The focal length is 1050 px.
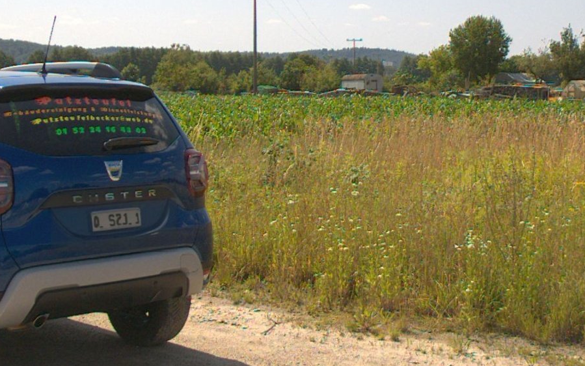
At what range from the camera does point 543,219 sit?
8.01m

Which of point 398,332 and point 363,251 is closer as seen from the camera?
point 398,332

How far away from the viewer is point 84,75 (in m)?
5.90

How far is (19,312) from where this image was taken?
5160mm

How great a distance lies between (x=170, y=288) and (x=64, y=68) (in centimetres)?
183

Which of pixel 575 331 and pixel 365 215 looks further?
pixel 365 215

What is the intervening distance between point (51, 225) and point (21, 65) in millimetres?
1933

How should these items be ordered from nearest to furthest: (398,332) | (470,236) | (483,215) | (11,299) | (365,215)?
(11,299), (398,332), (470,236), (483,215), (365,215)

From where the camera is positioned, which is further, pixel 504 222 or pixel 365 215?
pixel 365 215

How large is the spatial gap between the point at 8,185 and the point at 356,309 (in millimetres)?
3218

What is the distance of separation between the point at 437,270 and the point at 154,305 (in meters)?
2.14

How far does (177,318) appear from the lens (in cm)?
639

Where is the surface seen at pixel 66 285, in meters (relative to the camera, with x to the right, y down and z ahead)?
(-1.12, 0.48, 5.29)

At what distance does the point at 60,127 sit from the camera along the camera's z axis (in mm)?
5364

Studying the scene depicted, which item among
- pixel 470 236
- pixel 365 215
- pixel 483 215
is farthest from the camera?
pixel 365 215

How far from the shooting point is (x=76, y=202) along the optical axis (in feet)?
17.7

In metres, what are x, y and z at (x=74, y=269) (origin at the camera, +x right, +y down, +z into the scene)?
(-1.09, 0.41, 5.32)

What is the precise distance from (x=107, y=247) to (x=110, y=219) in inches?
8.9

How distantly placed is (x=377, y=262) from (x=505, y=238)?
0.95 meters

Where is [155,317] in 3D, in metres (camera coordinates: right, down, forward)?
(-0.85, 0.79, 6.59)

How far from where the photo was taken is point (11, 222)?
16.9ft

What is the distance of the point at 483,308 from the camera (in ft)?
23.5

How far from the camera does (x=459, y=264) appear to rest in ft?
24.8
